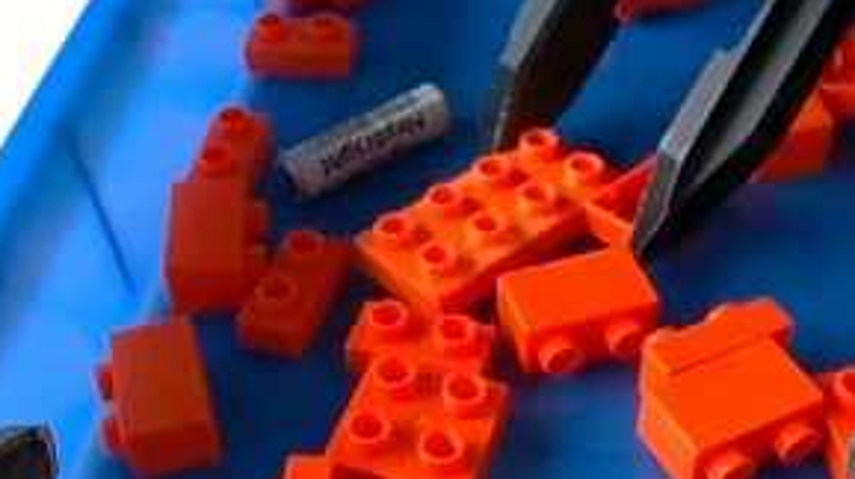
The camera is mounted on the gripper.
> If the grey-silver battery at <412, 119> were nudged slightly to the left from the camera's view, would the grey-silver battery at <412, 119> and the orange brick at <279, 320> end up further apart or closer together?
Closer together.
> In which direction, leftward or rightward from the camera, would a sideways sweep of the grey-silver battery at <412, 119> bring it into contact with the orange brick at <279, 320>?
Leftward.
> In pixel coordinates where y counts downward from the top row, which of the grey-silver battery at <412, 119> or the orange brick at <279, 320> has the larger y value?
The orange brick.
